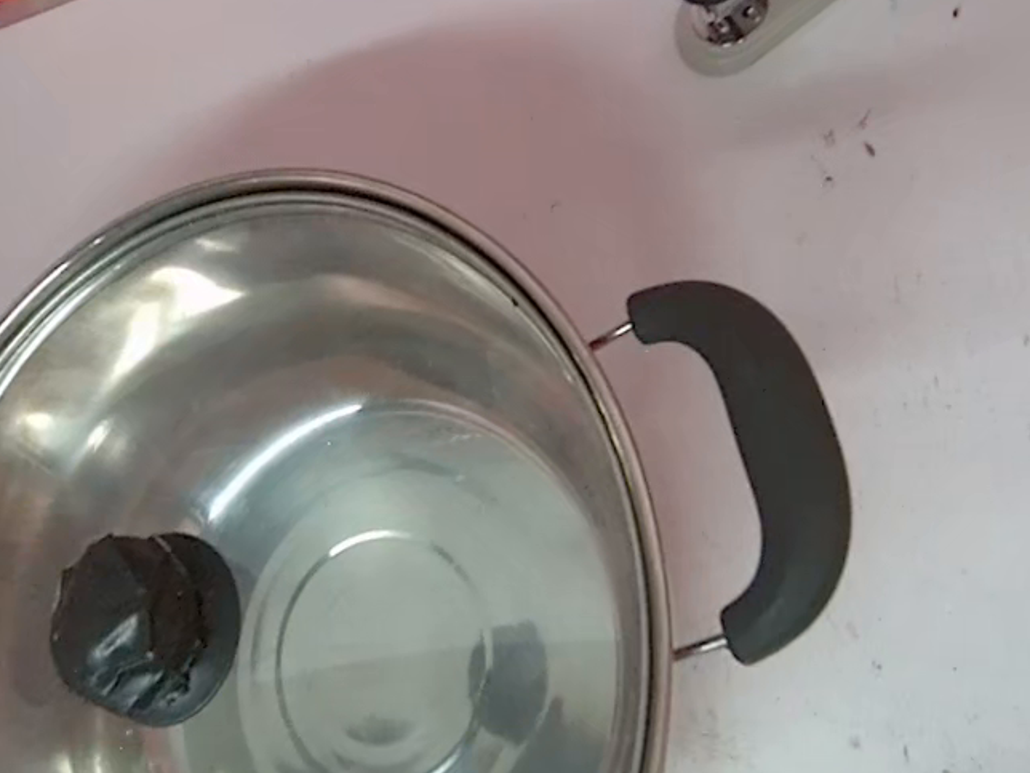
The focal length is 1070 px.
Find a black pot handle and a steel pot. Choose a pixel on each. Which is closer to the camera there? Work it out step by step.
Black pot handle: pixel (707, 317), depth ≈ 26.4 cm
Steel pot: pixel (323, 416), depth ≈ 41.7 cm
Comparison: 26.4 < 41.7
Answer: black pot handle
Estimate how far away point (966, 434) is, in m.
0.345
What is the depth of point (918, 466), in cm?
34.8
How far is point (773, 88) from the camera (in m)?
0.409
